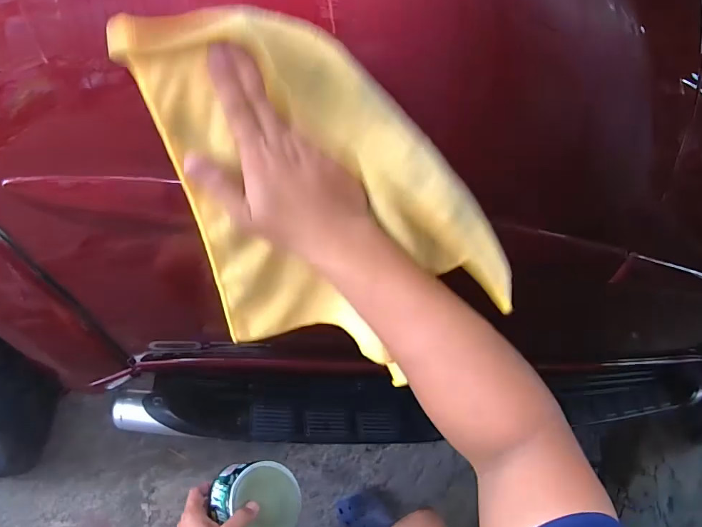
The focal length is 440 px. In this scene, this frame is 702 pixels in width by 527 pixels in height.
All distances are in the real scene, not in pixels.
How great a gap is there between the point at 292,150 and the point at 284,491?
17.16 inches

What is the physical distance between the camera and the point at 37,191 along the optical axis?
1.114 ft

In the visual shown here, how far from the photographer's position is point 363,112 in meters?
0.292

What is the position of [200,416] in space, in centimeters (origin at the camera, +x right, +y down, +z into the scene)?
(-24.9, 26.3, 69.0)

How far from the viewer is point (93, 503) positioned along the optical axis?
31.47 inches

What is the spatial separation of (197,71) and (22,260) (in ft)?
0.912

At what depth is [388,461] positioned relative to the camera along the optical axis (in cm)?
114.2

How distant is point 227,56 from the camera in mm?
275

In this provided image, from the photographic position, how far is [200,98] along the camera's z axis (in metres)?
0.300

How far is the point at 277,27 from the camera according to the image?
10.40 inches

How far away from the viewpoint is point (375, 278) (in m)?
0.332

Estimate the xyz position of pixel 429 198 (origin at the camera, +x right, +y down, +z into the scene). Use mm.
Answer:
(56, -45, 302)

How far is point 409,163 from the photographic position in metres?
0.299

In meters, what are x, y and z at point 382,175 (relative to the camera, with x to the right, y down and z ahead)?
(0.024, -0.061, 0.304)
